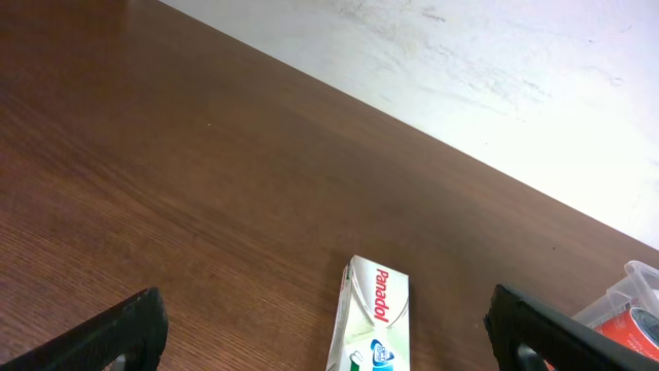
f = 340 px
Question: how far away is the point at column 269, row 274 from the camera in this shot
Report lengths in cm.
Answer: 27.0 cm

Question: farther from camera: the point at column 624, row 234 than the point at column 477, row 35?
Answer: yes

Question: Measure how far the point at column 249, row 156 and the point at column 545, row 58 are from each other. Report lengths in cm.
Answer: 45.0 cm

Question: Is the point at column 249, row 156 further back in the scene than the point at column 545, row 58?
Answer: no

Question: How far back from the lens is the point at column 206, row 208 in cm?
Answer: 29.8 cm

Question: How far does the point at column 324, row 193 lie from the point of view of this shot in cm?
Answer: 37.4 cm

